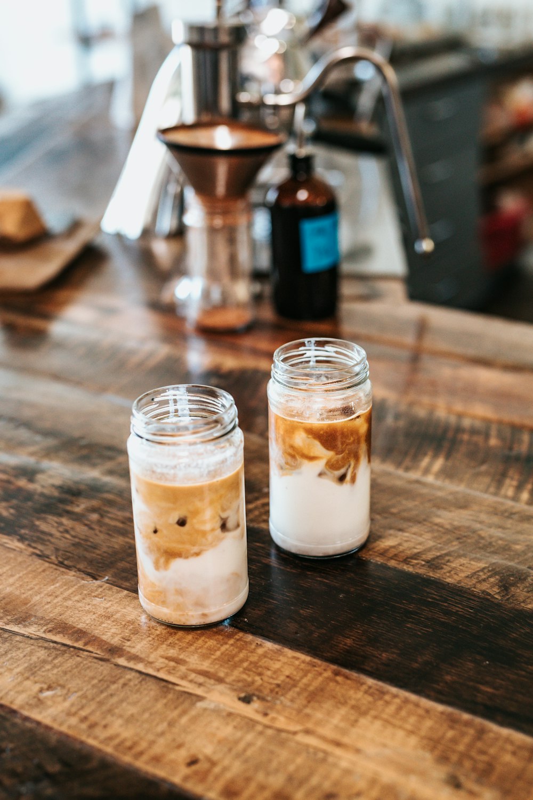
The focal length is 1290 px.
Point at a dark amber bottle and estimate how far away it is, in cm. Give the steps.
Location: (304, 242)
Edge pixels: (300, 154), (307, 318)
Apparent size = √((307 - 300)² + (318 - 154)²) = 164 px
Physical size ≈ 15.6 cm
Distance = focal length · physical size / apparent size = 1290 · 15.6 / 164 = 122.7 cm
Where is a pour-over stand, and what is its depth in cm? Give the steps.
Location: (217, 218)
Edge pixels: (214, 329), (220, 119)
Apparent size = √((220 - 214)² + (329 - 119)²) = 210 px
Physical size ≈ 20.2 cm
Distance = focal length · physical size / apparent size = 1290 · 20.2 / 210 = 124.1 cm
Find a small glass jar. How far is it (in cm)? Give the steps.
Location: (188, 505)
Edge pixels: (183, 385), (195, 622)
Apparent size = √((195 - 183)² + (622 - 385)²) = 237 px
Physical size ≈ 15.5 cm
Distance = focal length · physical size / apparent size = 1290 · 15.5 / 237 = 84.4 cm
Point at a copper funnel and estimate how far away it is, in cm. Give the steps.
Location: (220, 155)
Edge pixels: (169, 149), (267, 157)
Apparent size = √((267 - 169)² + (157 - 149)²) = 98 px
Physical size ≈ 9.2 cm
Distance = focal length · physical size / apparent size = 1290 · 9.2 / 98 = 121.1 cm
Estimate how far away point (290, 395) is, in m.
0.888
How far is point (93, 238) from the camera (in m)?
1.457
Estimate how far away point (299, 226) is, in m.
1.218
